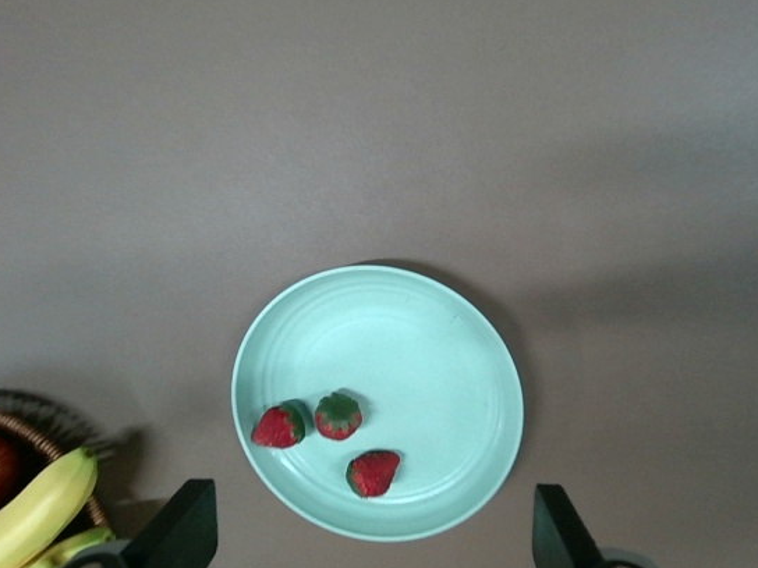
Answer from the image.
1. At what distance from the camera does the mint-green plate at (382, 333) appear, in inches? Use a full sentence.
Seen from the camera, the mint-green plate at (382, 333) lies at a depth of 15 in.
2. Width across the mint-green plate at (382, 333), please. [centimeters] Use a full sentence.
Edge to edge, the mint-green plate at (382, 333) spans 20 cm.
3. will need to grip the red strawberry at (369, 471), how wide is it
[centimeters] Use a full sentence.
To fit around the red strawberry at (369, 471), the fingers should spread 3 cm.
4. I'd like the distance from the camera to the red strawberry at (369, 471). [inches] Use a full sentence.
Looking through the camera, the red strawberry at (369, 471) is about 15 in away.
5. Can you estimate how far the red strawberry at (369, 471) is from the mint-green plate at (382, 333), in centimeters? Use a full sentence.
A straight line from the mint-green plate at (382, 333) to the red strawberry at (369, 471) would be 10 cm long.
